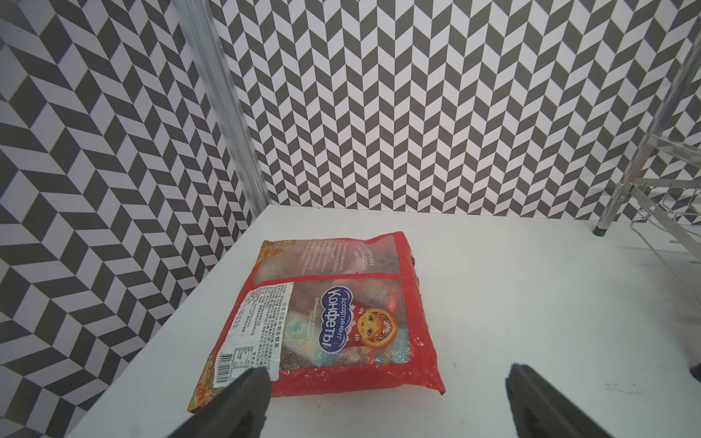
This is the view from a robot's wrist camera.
Q1. How far off is pixel [235, 79] from whoever took this picture in inches?
A1. Estimated at 16 inches.

Q2. Estimate how far from the lens pixel [105, 304] is. Report lengths in inches.
A2. It's 11 inches away.

Q3. I'd like the distance from the camera to pixel [190, 189]. Report lengths in inches.
A3. About 15 inches.

Q4. How far does the camera sit from pixel [130, 53] in inches?
A4. Close to 11 inches.

